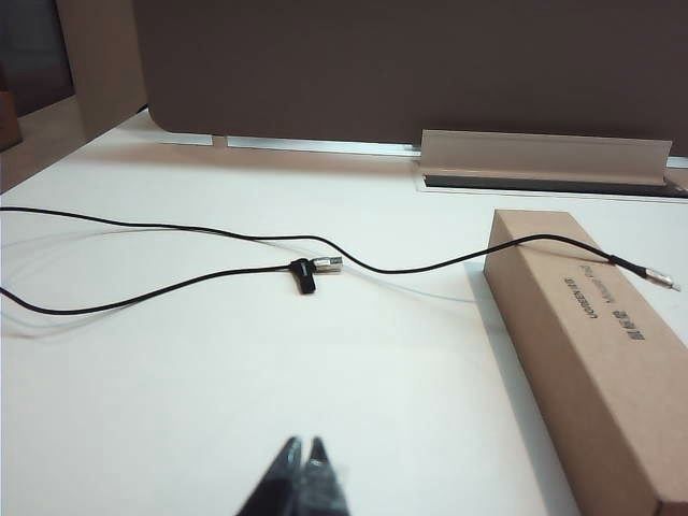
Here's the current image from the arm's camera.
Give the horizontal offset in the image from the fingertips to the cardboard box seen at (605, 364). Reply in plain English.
14.1 cm to the right to line up with the cardboard box seen at (605, 364).
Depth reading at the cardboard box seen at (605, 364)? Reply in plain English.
Around 25.9 cm.
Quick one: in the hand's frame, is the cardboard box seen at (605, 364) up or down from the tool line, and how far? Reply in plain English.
In the end effector's frame, the vertical correction needed to align with the cardboard box seen at (605, 364) is 9.5 cm down.
